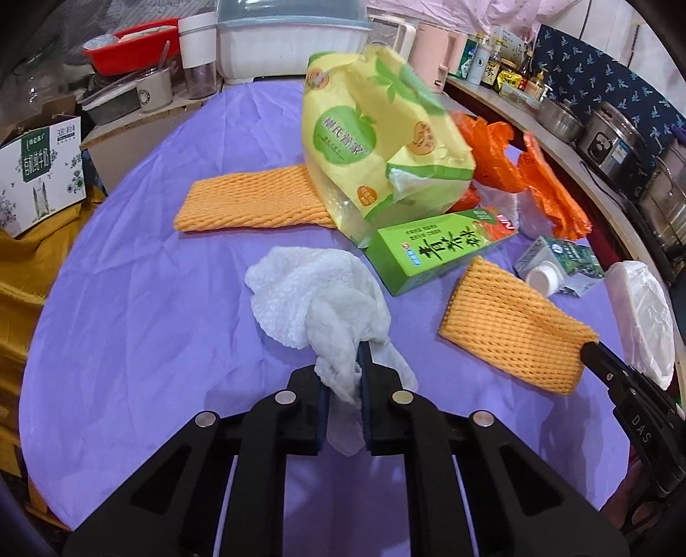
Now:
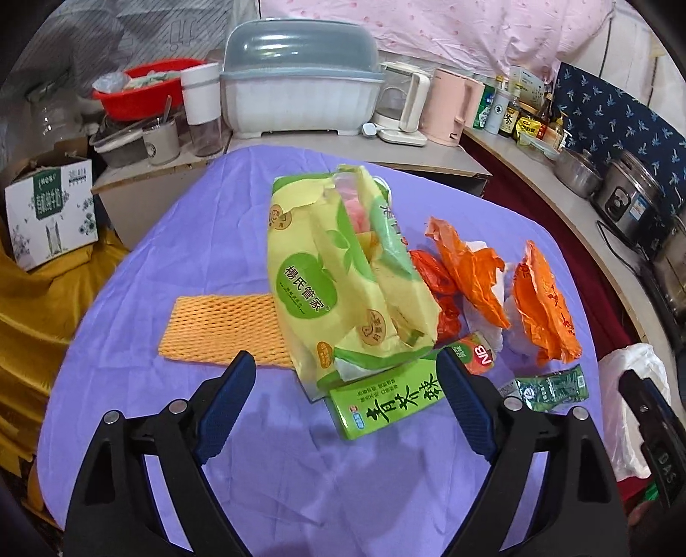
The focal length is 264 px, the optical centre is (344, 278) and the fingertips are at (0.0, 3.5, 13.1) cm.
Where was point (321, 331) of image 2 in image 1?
[361, 175]
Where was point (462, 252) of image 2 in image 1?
[474, 124]
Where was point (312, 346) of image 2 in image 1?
[352, 192]
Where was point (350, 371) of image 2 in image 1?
[408, 180]
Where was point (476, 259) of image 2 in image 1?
[489, 127]
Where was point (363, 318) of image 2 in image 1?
[410, 137]
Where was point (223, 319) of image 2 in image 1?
[248, 190]
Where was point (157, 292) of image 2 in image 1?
[167, 188]
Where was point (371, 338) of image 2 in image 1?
[424, 146]
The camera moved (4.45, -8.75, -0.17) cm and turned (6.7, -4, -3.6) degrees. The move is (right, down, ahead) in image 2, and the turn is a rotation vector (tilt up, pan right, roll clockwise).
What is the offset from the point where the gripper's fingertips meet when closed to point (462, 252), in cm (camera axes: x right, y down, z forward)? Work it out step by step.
Match in image 1: (474, 124)
Lens distortion: too large to triangulate
Estimated depth ~ 19.2 cm
Right of the camera ~ 9.3 cm
Down from the camera ~ -2.0 cm
Offset = (right, down, depth) - fingertips = (9.3, -2.0, 19.2) - (0.0, 3.5, 13.1) = (9.3, -5.5, 6.1) cm
Would the fingertips close on that exact spot? no
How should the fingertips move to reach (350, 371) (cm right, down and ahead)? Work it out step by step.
Match in image 1: (408, 180)
Lens distortion: small
With the camera's turn undone = (408, 180) rotated by (-6.7, 4, 3.6) degrees = (430, 217)
Parallax in y = 217 - 371 = -154 px
Pixels from centre = 217 - 278 = -61 px
Depth = (focal length * move down - pixels from centre * move ahead) / parallax = (264 * (-8.75) - (-61) * (-0.17)) / (-154) = (-2310 - 10.37) / (-154) = -2320.37 / (-154) = 15.1 cm
Right of the camera ~ 0.4 cm
Down from the camera ~ 5.6 cm
Offset = (right, down, depth) - fingertips = (0.4, 5.6, 15.1) - (0.0, 3.5, 13.1) = (0.4, 2.1, 2.0) cm
Would the fingertips close on that exact spot? no
